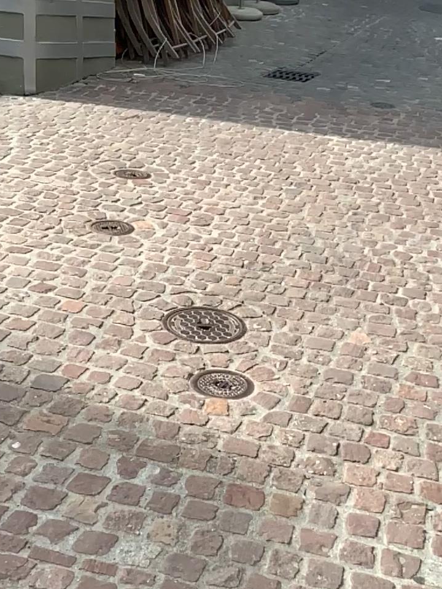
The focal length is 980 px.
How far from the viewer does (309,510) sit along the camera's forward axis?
252 cm

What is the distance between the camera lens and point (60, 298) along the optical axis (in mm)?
3554

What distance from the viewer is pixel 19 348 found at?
3177mm

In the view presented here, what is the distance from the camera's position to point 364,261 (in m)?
4.20

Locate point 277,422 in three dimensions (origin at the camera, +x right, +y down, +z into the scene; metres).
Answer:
(0.17, 0.38, 2.91)

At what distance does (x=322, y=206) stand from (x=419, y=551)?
267 cm

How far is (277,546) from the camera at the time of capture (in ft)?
7.78

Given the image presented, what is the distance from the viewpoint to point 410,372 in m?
3.28

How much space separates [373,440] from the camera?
2.86 metres

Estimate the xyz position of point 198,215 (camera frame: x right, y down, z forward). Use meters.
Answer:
(-0.10, -0.36, 4.54)

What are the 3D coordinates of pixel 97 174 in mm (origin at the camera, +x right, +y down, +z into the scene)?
(-624, -604, 4981)

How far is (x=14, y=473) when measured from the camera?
2551mm

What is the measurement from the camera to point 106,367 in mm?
3124
